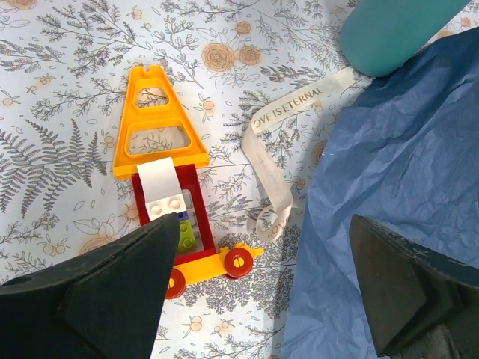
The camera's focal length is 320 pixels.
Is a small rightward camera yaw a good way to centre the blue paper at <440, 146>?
yes

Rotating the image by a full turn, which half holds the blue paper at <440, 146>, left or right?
right

